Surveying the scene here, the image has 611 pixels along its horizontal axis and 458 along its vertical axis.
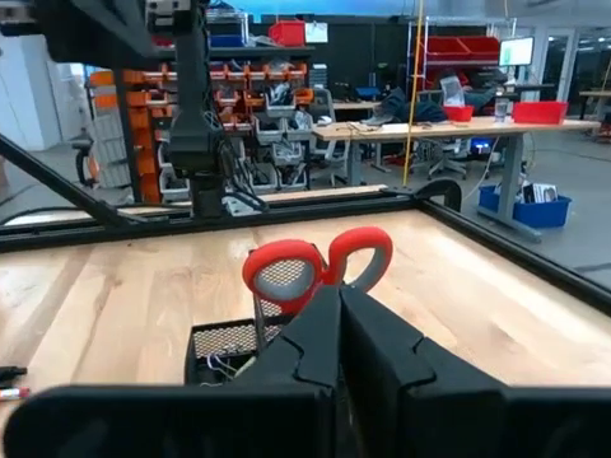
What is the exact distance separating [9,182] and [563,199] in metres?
4.906

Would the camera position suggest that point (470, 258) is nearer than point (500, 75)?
Yes

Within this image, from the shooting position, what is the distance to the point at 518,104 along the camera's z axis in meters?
2.722

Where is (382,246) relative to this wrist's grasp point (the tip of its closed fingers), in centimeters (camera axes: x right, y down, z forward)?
(2.8, -1.1, 8.5)

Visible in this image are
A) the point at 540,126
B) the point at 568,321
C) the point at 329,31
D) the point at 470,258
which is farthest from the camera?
the point at 329,31

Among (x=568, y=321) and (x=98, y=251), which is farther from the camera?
(x=98, y=251)

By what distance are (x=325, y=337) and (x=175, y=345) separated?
0.336 metres

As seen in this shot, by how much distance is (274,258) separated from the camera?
0.620 ft

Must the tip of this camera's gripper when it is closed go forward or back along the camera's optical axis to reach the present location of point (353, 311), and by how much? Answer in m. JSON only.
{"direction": "back", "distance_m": 0.023}

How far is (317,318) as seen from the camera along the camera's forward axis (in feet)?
0.268

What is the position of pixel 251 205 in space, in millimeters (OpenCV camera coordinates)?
(-91, -39, 685)

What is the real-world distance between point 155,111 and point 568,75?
478.2cm

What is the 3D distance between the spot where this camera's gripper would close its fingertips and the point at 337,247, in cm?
8.1

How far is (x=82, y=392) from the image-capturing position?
0.110ft

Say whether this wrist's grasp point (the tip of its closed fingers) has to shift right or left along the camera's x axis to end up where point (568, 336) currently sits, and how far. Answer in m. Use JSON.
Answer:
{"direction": "right", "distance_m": 0.232}

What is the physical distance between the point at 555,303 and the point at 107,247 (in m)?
0.584

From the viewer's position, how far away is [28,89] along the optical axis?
4.056 m

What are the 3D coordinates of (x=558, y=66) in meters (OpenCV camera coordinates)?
(2.963, -1.905, 4.853)

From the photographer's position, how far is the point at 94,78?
232.4 centimetres

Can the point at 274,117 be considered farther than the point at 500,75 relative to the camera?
No

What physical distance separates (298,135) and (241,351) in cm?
199.6

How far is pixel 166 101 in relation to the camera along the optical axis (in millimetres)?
2277

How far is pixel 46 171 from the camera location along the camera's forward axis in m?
0.575

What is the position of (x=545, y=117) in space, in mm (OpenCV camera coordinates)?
(1532, -712, 2645)

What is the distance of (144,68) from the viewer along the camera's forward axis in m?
0.258

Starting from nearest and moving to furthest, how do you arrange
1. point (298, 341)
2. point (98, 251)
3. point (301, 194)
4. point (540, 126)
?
point (298, 341), point (98, 251), point (301, 194), point (540, 126)

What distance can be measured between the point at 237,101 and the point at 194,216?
5.473 ft
